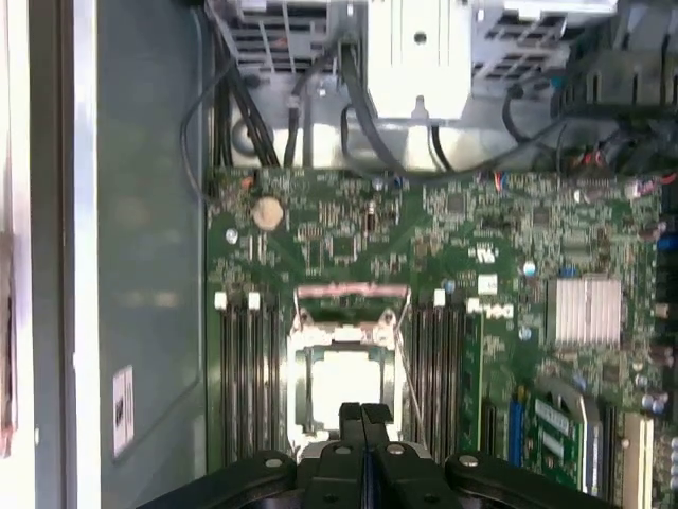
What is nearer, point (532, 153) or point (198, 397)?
point (198, 397)

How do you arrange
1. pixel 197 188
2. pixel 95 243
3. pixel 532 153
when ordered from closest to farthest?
pixel 95 243 < pixel 197 188 < pixel 532 153

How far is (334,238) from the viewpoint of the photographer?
0.280 metres

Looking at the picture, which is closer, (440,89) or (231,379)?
(440,89)

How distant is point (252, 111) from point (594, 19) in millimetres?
201

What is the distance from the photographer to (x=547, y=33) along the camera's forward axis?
0.225 m

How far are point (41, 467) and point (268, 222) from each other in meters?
0.176

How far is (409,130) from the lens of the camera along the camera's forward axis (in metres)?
0.294

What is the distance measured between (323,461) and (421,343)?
18.6 centimetres

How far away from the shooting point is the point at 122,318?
165 mm

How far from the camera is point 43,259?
0.407ft

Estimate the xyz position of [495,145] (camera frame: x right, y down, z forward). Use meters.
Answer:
(0.112, -0.081, 0.296)

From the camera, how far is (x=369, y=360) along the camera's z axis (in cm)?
27.8

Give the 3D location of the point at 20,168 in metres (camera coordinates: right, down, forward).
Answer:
(-0.222, -0.065, 0.291)

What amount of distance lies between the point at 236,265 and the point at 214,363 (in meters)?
0.067

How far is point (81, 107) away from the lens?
0.409ft

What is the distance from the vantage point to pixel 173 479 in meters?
0.228

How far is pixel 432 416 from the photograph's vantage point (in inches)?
11.18

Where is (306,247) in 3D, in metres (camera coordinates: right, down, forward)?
(-0.020, -0.009, 0.280)

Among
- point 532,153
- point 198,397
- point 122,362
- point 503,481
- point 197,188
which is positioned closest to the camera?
point 503,481

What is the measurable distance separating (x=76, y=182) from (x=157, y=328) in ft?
0.314

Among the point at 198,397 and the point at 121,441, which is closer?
the point at 121,441

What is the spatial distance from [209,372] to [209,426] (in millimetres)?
37
